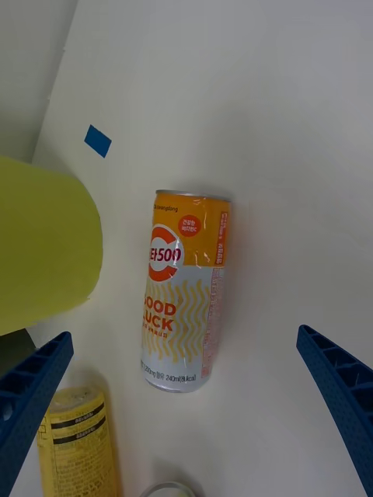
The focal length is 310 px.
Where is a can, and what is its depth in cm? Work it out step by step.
Location: (185, 287)
Endpoints: (175, 391), (193, 195)
Span in pixels = sqrt((193 - 175)**2 + (391 - 195)**2) = 197 px
Physical span ~ 12.7 cm
Distance from the camera = focal length * physical span / span in pixels = 310 * 12.7 / 197 = 20.0 cm
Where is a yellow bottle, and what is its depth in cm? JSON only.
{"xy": [77, 443], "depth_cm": 26.2}
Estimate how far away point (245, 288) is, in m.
0.218
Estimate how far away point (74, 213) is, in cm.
27.7
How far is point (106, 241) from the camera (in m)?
0.297
